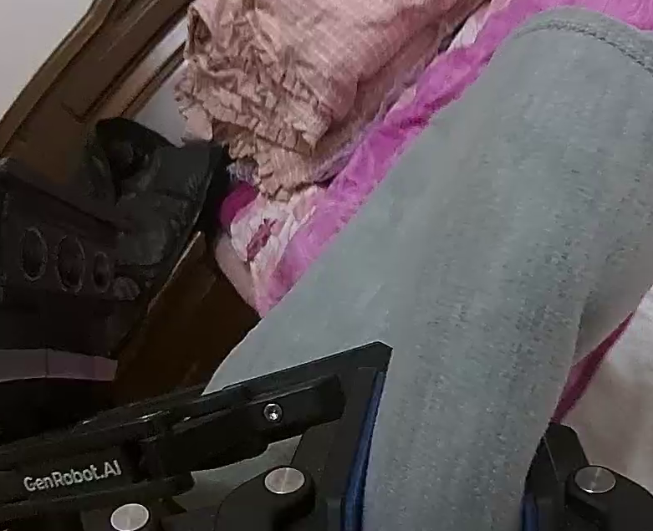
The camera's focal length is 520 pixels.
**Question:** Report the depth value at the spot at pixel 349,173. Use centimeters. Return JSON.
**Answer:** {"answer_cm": 51.3}

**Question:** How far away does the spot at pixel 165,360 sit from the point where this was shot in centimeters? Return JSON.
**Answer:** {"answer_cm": 83.7}

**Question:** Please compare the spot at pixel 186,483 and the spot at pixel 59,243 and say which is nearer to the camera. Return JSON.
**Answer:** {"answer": "spot at pixel 186,483"}

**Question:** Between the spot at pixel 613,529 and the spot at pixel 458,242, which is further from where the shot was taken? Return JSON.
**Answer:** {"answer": "spot at pixel 458,242"}

